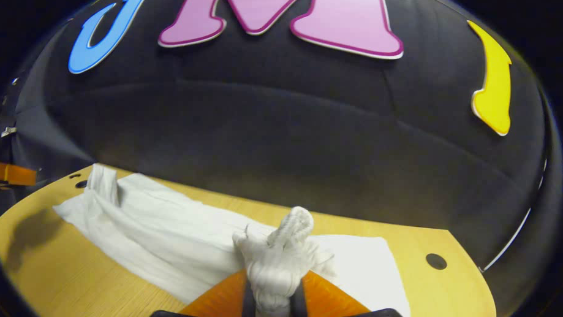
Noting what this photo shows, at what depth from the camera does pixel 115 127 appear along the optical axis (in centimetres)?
33.7

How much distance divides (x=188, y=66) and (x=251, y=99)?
12.9 cm

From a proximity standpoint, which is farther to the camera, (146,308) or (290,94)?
(290,94)

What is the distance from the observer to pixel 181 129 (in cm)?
32.2

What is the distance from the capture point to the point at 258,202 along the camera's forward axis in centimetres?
36.6

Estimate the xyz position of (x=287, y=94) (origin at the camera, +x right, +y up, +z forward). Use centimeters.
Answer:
(0.9, 10.7, 27.3)

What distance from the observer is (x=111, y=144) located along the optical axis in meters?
0.364

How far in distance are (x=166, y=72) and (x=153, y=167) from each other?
239 millimetres

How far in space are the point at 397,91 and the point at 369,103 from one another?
0.179 ft

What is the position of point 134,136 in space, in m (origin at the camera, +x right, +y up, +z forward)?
(-0.321, 0.069, 0.343)

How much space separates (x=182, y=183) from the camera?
38.2cm

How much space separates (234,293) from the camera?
8.9 cm

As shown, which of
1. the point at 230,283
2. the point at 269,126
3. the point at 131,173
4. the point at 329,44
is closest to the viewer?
the point at 230,283

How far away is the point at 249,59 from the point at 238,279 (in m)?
0.300

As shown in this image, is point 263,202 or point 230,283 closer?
point 230,283

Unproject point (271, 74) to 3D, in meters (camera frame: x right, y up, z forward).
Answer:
(-0.013, 0.140, 0.262)

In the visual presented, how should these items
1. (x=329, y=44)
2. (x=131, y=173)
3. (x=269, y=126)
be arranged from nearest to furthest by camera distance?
1. (x=329, y=44)
2. (x=269, y=126)
3. (x=131, y=173)

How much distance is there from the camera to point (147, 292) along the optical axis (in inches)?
5.11

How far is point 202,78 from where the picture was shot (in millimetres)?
274

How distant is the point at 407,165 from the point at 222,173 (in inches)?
13.23

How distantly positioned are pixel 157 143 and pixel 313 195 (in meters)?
0.332

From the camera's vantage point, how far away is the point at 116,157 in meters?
0.383

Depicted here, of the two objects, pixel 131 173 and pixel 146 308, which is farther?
pixel 131 173
